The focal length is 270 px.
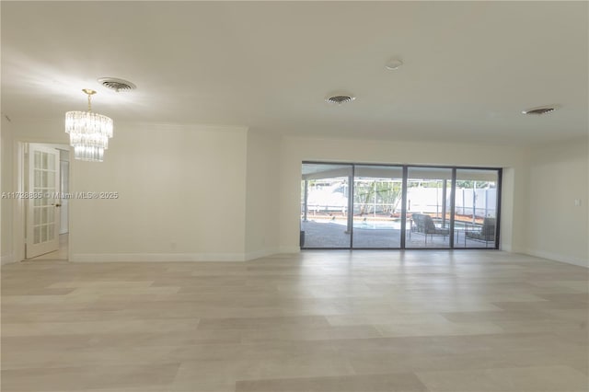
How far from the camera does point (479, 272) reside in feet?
15.0

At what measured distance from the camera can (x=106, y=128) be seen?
3223 mm

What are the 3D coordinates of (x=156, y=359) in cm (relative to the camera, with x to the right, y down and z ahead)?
(-104, 123, 205)

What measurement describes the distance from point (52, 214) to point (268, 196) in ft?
14.2

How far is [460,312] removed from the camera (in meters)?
2.98

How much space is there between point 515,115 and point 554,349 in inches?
122

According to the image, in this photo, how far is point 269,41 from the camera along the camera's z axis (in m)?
2.12

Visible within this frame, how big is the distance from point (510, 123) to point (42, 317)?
21.6 ft

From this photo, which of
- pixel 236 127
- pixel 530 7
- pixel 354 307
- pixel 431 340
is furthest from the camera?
pixel 236 127

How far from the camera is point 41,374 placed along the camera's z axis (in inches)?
73.7

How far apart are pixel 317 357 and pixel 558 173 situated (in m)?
6.67

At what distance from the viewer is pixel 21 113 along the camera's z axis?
4.27m

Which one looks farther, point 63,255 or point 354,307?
point 63,255

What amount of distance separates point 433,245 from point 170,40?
6.78 meters

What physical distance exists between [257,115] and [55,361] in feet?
11.3

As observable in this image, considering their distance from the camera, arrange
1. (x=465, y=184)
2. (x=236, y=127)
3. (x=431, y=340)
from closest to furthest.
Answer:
(x=431, y=340) < (x=236, y=127) < (x=465, y=184)

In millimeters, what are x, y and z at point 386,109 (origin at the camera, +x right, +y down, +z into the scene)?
(1269, -1180, 3736)

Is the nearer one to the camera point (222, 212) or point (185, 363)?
point (185, 363)

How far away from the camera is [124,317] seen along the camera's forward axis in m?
2.70

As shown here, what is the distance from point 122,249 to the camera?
4812mm

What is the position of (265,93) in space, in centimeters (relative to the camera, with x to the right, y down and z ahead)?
(-34, -121, 321)

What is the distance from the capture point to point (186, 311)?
286 centimetres

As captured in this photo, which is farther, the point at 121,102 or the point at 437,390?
the point at 121,102
